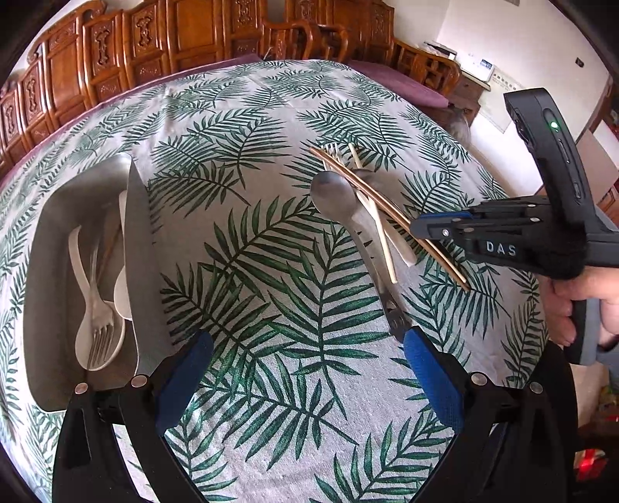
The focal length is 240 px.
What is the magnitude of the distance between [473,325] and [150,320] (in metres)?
0.26

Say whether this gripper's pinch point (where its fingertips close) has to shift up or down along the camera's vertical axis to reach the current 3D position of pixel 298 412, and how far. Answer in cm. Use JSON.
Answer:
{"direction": "down", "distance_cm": 6.1}

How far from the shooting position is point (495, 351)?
0.16 m

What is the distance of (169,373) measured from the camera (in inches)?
2.82

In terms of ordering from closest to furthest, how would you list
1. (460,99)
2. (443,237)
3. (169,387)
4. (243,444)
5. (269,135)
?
(169,387), (243,444), (443,237), (269,135), (460,99)

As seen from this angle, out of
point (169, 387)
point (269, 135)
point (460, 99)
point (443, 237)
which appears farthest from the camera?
point (460, 99)

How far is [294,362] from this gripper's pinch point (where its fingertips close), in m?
0.04

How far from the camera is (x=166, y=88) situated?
35.1cm

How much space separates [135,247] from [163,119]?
285mm

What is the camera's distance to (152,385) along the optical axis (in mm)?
64

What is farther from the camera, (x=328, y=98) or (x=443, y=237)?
(x=328, y=98)

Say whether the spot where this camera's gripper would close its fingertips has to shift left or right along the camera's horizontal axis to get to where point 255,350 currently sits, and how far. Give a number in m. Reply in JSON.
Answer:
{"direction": "left", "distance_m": 0.035}

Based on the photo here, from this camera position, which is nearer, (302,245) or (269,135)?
(302,245)

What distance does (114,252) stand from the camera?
0.538 ft

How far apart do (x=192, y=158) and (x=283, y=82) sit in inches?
11.55

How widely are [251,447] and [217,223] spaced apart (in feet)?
0.58

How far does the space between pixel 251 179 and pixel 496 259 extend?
0.22 metres

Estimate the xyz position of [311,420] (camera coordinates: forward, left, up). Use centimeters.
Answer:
(13.0, -0.2, -10.1)

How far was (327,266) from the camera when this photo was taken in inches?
7.32

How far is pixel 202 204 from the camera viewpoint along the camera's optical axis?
20.1cm

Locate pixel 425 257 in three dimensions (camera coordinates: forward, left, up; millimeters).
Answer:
(204, -109, 6)

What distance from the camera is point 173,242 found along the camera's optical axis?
17.9 centimetres

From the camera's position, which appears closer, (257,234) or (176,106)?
(257,234)

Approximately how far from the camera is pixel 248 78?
37.7cm

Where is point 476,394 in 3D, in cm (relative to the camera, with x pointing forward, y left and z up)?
(5.7, -5.7, -4.5)

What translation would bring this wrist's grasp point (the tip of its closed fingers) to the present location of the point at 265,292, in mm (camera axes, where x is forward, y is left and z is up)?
(39, 31, 14)

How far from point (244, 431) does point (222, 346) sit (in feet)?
0.20
